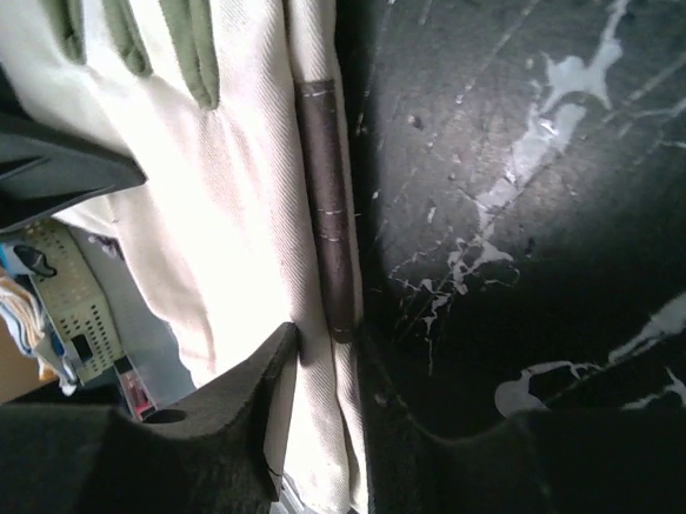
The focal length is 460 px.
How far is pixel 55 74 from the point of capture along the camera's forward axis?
16.6 cm

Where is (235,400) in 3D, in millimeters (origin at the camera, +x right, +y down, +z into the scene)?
(-19, 26, 81)

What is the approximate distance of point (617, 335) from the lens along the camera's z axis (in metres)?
0.083

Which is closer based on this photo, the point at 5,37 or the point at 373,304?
the point at 373,304

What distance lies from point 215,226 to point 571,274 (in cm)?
11.7

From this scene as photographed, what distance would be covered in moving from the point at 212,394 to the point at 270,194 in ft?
0.190

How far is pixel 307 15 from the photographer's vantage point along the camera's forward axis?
0.332 ft

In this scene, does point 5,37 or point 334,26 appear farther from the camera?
point 5,37

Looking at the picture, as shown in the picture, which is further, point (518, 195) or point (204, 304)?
point (204, 304)

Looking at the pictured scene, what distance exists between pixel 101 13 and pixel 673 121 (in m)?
0.153

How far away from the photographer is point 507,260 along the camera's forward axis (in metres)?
0.097

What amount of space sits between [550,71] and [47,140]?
0.181 m

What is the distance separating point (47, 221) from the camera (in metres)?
0.750

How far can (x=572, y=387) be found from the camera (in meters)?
0.095

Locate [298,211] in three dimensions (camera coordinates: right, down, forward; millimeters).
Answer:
(-12, -12, 122)

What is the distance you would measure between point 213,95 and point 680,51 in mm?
104

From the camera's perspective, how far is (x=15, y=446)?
3.1cm

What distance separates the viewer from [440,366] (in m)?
0.127

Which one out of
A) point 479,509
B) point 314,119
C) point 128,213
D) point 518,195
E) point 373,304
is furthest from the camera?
point 128,213

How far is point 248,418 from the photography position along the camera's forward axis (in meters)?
0.074

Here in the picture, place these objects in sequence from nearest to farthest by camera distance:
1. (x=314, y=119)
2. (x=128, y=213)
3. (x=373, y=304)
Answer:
(x=314, y=119) → (x=373, y=304) → (x=128, y=213)

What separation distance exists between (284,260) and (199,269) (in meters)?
0.083

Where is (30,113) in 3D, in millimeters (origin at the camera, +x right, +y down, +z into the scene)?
(-123, -57, 180)
